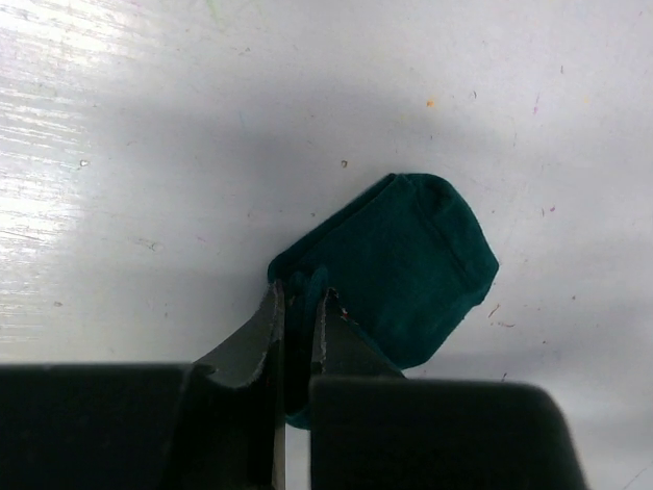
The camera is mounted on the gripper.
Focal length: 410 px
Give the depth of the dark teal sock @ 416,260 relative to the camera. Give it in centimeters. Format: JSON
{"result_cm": 17.9}
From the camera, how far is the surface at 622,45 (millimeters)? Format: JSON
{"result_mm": 192}
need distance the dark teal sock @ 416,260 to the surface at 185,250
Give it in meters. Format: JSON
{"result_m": 0.096}
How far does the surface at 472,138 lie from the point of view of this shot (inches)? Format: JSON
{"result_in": 7.0}
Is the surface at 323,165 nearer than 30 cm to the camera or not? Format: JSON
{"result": true}
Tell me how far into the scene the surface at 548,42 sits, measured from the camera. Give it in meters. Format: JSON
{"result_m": 0.175}
